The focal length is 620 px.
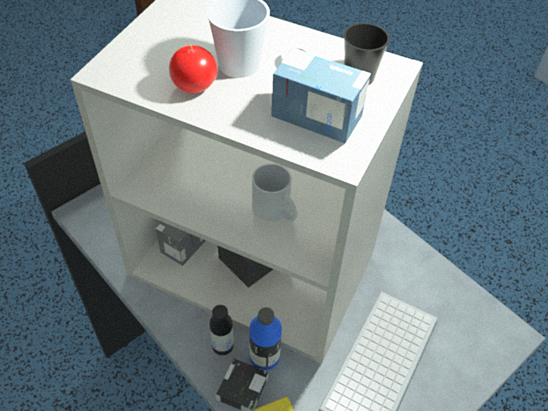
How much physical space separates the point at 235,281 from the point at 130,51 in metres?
0.57

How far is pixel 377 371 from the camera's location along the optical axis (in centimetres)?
123.8

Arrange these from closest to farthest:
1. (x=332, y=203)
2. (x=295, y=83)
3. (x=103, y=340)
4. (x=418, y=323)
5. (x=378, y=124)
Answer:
(x=295, y=83) → (x=378, y=124) → (x=332, y=203) → (x=418, y=323) → (x=103, y=340)

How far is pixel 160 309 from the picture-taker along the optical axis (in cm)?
133.1

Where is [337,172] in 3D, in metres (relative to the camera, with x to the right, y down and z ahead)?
(0.086, -0.044, 0.846)

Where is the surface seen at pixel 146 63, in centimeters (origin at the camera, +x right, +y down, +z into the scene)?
(-20.1, -22.4, 98.2)

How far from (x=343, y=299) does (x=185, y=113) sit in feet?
1.62

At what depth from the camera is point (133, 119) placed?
113.8 cm

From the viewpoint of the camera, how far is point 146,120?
3.878 feet

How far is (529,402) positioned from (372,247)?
3.534 feet

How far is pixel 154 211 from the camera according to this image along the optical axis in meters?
1.14

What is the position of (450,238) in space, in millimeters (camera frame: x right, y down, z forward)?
(697, 128, 2465)

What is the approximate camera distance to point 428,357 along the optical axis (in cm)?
127.7

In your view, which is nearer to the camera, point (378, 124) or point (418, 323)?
point (378, 124)

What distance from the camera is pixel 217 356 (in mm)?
1267

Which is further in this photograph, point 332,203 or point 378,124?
point 332,203

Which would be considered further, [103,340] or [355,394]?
[103,340]

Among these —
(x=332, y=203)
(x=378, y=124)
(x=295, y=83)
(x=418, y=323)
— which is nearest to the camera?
(x=295, y=83)

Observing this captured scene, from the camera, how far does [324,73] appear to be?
33.57 inches

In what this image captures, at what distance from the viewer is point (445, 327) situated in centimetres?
132.2

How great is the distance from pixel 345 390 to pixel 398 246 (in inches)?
15.24

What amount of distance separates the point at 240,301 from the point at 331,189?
332 mm

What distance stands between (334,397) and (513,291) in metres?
1.36
